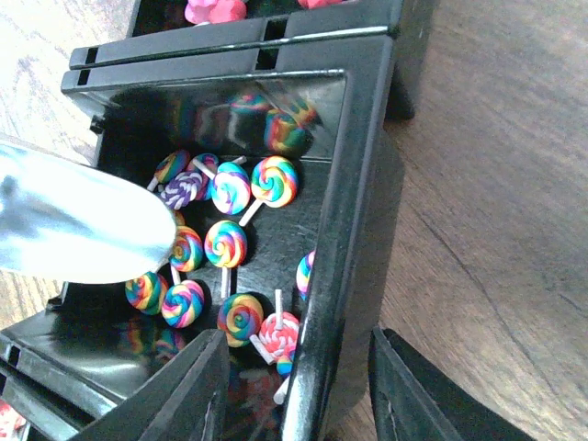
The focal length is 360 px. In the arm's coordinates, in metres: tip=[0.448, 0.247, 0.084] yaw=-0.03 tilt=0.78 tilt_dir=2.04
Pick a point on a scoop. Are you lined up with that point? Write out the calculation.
Scoop: pixel (78, 224)
Spot straight below the gripper: (298, 349)
Error right in the picture: about -0.109 m
Error up in the picture: about 0.046 m
Picture right, in the arm's axes = (cos(yaw), sin(yaw)) = (cos(-0.03), sin(-0.03)) = (1.000, -0.030)
Picture up, in the arm's axes = (-sin(yaw), cos(yaw)) = (0.030, 1.000)
Move = error right * picture right + error up * picture up = -0.109 * (1.000, -0.030) + 0.046 * (0.030, 1.000) = (-0.108, 0.049) m
New position = tip + move = (0.448, 0.247) + (-0.108, 0.049) = (0.340, 0.296) m
Length of the move = sqrt((-0.108)^2 + 0.049^2) = 0.119 m
Lined up (within 0.02 m)? 0.119 >= 0.02, so no
